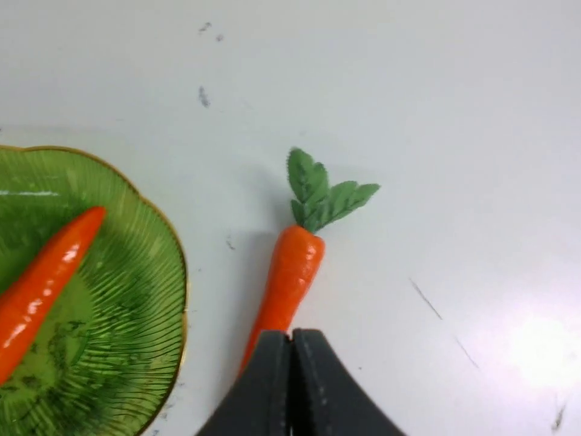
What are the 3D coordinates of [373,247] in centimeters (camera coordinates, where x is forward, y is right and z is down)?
(45.8, 6.9, 2.5)

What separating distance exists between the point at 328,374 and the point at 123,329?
1.135 feet

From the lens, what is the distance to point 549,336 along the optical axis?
454mm

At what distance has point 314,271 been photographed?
41.5 cm

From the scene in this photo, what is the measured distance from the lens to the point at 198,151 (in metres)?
0.47

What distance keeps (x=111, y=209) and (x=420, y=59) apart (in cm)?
31.6

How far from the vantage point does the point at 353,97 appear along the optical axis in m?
0.50

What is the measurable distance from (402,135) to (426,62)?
0.08 meters

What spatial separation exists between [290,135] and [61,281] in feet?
0.73

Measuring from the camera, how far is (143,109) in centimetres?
47.1

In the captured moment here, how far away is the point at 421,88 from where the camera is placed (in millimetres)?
515

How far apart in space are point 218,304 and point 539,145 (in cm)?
32.4

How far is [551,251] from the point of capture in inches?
18.84

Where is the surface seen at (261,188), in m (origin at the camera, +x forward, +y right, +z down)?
(0.463, -0.024, -0.025)

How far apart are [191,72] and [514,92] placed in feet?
0.99

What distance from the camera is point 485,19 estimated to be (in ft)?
1.81

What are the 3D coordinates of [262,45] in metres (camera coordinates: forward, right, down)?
(0.507, -0.026, -0.158)

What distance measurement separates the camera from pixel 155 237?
40.7cm
